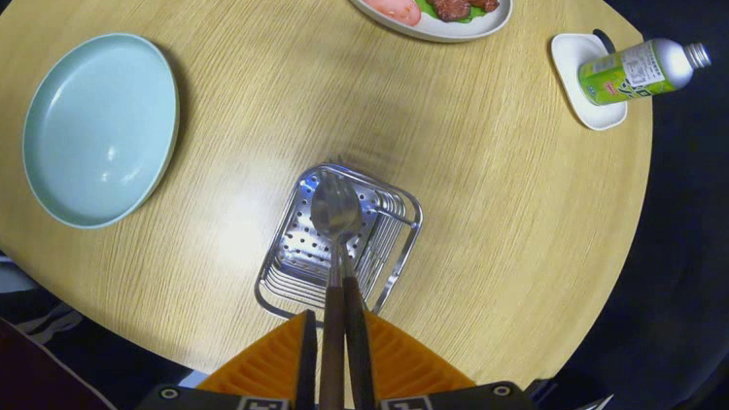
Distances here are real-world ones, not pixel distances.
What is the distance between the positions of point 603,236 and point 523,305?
16.4 cm

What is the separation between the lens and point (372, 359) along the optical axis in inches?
3.83

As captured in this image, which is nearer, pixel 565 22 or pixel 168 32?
pixel 168 32

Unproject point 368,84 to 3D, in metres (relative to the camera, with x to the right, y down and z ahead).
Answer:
(0.006, -0.127, 0.273)

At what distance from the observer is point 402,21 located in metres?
0.26

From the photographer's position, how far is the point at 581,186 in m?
0.33

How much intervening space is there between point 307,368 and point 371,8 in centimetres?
30.7

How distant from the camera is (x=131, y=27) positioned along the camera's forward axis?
21.9cm

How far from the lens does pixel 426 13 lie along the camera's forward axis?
0.889 feet

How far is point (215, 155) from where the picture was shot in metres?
0.25

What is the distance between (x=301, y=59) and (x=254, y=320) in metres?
0.28

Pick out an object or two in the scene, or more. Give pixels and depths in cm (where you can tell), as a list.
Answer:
- pale blue plate (101, 128): 22.3 cm
- light wooden table (484, 194): 29.8 cm
- green bottle (642, 70)
- small white tray (572, 58): 29.8 cm
- wire cutlery holder (300, 243)

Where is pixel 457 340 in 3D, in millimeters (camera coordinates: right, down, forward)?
(101, 165, 301)

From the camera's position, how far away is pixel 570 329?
338 mm

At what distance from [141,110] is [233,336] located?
10.39 inches

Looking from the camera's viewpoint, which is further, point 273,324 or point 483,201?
point 483,201

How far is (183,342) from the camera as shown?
260mm
